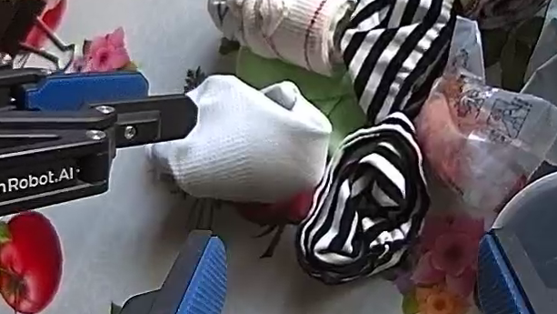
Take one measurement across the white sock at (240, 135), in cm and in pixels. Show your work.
Physical span ≈ 5.2 cm
Opposite edges: (233, 200), (247, 85)
Span in pixels = √((247 − 233)² + (200 − 85)²) = 116 px
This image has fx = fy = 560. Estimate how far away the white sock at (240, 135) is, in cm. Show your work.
Distance from the camera = focal length × physical span / span in pixels = 560 × 5.2 / 116 = 25.1 cm
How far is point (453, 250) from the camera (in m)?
0.240
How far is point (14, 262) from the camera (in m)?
0.308
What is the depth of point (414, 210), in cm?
23.2
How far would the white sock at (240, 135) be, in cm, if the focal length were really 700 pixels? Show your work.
Distance from the camera = focal length × physical span / span in pixels = 700 × 5.2 / 116 = 31.4 cm
